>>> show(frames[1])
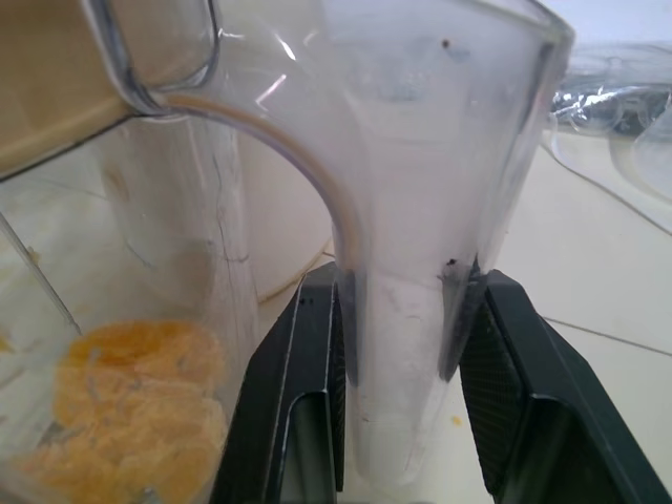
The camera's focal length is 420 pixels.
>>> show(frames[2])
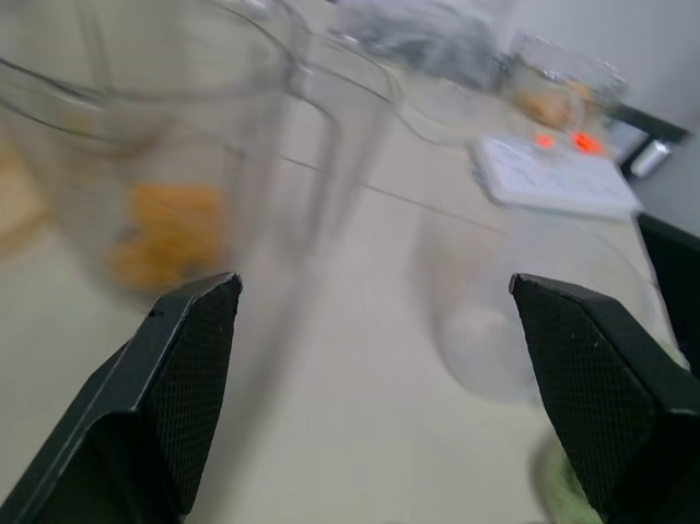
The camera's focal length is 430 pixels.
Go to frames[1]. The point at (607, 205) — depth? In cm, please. roughly 31.8 centimeters
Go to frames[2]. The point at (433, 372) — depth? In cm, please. roughly 29.2 centimeters
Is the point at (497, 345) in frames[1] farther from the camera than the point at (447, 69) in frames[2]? no
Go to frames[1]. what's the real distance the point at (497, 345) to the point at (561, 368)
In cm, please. roughly 1.0 centimeters
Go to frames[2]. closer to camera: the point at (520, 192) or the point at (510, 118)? the point at (520, 192)
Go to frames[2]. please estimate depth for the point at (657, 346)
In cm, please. roughly 6.5 centimeters
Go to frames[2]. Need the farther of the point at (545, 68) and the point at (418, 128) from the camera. the point at (545, 68)
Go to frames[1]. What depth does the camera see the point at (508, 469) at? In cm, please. roughly 6.4 centimeters
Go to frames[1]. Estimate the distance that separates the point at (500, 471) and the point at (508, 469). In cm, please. roughly 0.3 centimeters
